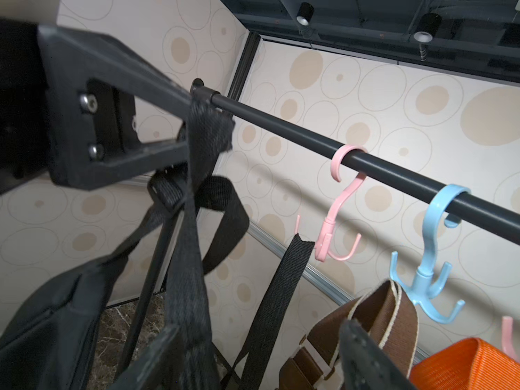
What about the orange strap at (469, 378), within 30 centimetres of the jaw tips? yes
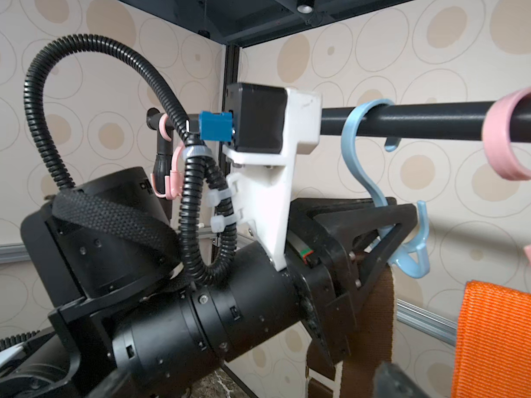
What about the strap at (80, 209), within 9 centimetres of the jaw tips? no
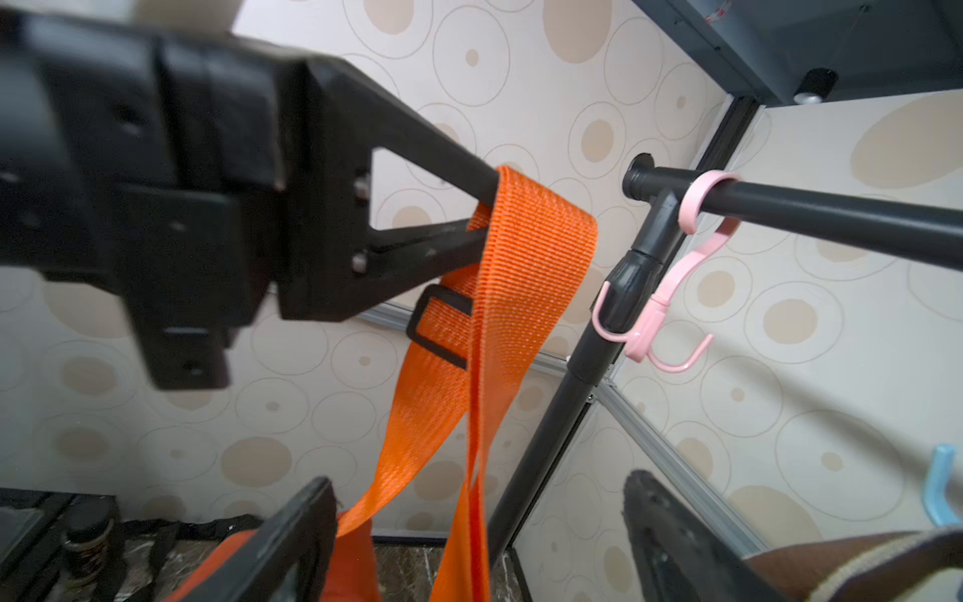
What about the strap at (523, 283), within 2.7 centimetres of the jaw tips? no
